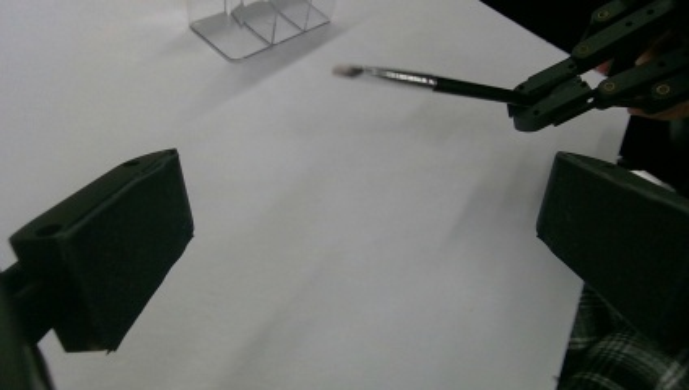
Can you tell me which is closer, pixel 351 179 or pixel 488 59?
pixel 351 179

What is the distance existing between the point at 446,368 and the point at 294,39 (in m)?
0.291

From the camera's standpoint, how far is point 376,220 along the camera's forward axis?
0.240 meters

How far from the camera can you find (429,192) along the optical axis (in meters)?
0.267

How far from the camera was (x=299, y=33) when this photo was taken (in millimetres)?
327

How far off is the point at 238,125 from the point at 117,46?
0.371ft

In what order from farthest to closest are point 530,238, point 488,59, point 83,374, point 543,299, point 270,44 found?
point 488,59 > point 270,44 > point 530,238 > point 543,299 > point 83,374

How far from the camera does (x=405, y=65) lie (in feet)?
1.147

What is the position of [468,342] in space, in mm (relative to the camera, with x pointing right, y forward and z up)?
(74, 210, -88)

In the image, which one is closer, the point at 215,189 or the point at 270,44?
the point at 215,189

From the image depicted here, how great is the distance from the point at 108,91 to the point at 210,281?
15.5cm

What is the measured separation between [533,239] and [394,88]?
174 millimetres

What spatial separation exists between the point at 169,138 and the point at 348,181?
0.402 ft

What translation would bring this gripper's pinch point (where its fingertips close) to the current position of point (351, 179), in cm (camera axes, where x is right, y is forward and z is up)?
(0.0, 14.6, 0.7)

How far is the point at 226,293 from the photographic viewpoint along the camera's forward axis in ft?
0.619

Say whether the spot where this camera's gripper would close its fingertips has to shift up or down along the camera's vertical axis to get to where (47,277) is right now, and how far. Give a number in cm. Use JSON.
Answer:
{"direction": "down", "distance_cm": 1.7}

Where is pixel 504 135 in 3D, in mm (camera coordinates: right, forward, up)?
(150, 331, 56)

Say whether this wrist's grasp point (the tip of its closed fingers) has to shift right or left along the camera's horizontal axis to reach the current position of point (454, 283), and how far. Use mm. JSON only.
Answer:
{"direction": "right", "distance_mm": 67}

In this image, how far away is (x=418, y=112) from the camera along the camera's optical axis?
314 mm

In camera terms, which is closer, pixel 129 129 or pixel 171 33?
pixel 129 129

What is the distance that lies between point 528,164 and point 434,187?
0.109 m

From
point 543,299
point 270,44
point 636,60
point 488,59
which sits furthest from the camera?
point 488,59

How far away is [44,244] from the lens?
0.052 metres

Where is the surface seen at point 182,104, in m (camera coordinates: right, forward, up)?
(-0.115, 0.249, 0.064)

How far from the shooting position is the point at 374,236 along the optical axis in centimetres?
23.3

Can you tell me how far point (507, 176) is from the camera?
0.301m

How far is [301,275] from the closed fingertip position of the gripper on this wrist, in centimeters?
11.4
